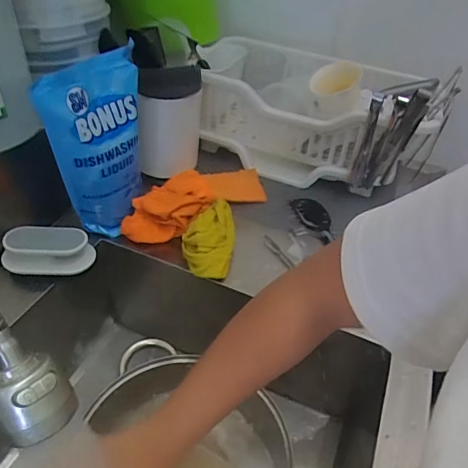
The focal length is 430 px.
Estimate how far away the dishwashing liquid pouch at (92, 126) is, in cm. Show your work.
Edge pixels: (54, 71), (118, 235)
Real size ≈ 23.2 cm
Apparent size = √((118 - 54)² + (235 - 71)²) = 176 px
Distance = focal length · real size / apparent size = 430 · 23.2 / 176 = 56.7 cm
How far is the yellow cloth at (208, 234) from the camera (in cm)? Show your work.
Edge pixels: (216, 200), (216, 280)
Real size ≈ 11.9 cm
Apparent size = 280 - 200 = 80 px
Distance = focal length · real size / apparent size = 430 · 11.9 / 80 = 64.0 cm
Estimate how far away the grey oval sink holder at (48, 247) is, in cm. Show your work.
Edge pixels: (2, 253), (96, 256)
Real size ≈ 12.3 cm
Apparent size = √((96 - 2)² + (256 - 253)²) = 94 px
Distance = focal length · real size / apparent size = 430 · 12.3 / 94 = 56.3 cm
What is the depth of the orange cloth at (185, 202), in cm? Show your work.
Edge pixels: (120, 230), (257, 173)
Real size ≈ 23.8 cm
Apparent size = √((257 - 120)² + (230 - 173)²) = 148 px
Distance = focal length · real size / apparent size = 430 · 23.8 / 148 = 69.1 cm
